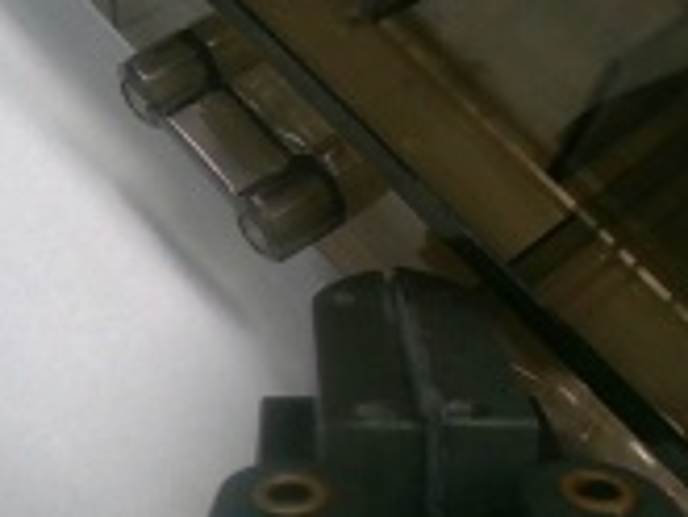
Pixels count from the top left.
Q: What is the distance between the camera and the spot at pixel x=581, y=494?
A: ~7 cm
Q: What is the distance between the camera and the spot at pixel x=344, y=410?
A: ~8 cm
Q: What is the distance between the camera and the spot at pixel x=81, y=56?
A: ~14 cm
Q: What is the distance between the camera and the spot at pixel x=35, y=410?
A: ~11 cm
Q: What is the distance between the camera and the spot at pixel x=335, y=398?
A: ~8 cm
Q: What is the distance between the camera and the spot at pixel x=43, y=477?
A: ~11 cm
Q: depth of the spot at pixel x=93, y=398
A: ~12 cm
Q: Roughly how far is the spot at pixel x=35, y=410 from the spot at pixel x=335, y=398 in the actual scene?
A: ~5 cm
